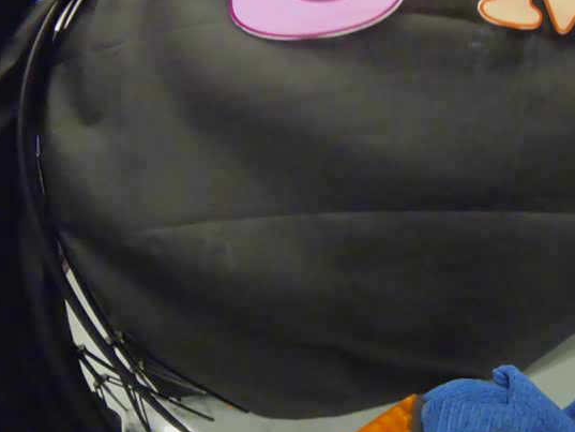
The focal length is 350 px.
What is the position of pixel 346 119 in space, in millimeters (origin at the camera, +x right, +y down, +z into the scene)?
(72, -150, 454)

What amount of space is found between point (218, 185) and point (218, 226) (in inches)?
2.83

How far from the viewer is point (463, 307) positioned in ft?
1.84

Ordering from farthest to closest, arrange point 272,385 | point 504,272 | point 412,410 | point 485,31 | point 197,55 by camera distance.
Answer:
point 272,385
point 504,272
point 197,55
point 485,31
point 412,410

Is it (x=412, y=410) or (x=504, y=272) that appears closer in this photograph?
(x=412, y=410)

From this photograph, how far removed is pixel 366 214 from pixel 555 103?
355 millimetres

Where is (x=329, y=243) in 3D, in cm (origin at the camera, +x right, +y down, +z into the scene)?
(6.5, 4.9, 53.3)

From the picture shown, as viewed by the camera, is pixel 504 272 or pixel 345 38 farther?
pixel 504 272

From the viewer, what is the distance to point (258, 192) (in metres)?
0.52

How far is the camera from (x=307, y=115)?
46.0 centimetres

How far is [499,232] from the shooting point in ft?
1.58

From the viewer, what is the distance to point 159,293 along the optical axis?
60.4 centimetres

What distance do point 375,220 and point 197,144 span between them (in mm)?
304

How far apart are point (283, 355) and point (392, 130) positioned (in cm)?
53.3

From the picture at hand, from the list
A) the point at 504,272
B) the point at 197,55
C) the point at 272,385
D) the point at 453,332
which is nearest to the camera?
the point at 197,55

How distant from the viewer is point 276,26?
1.363 ft

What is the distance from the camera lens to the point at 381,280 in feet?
1.81

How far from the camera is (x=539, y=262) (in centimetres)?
49.7

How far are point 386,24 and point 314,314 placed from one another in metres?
0.54

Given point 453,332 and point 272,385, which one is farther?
point 272,385

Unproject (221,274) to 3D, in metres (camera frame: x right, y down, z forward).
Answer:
(-0.118, 0.107, 0.575)

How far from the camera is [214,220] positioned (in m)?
0.54

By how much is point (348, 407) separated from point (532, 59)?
3.150ft
